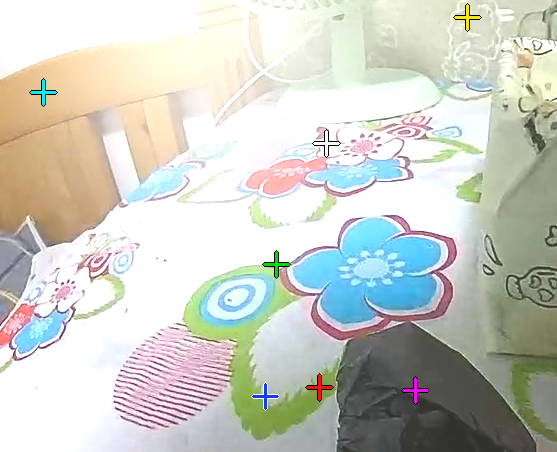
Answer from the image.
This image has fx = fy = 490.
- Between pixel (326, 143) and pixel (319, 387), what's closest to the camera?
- pixel (319, 387)
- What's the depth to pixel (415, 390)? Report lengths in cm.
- 10.0 cm
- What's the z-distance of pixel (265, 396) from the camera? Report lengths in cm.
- 17.5 cm
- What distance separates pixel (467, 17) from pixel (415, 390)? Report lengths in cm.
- 56.1 cm
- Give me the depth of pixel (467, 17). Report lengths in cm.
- 53.5 cm
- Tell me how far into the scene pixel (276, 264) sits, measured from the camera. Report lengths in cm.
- 25.3 cm
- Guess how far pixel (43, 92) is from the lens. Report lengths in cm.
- 74.4 cm
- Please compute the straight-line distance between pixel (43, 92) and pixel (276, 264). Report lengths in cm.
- 69.2 cm
